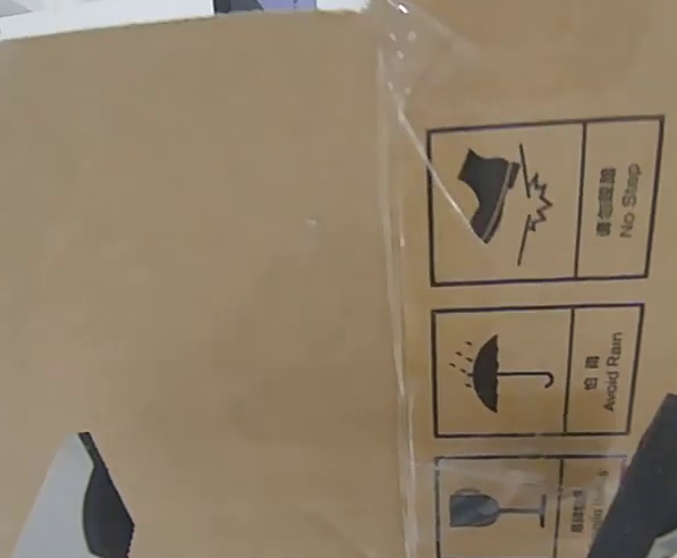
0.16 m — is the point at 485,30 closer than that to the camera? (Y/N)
Y

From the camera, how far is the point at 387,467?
0.135 m

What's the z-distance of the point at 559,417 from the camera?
0.127 m

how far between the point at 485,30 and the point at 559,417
0.088 m

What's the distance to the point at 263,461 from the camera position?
0.139 m

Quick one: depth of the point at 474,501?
0.134 m

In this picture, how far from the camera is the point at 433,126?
0.120 m

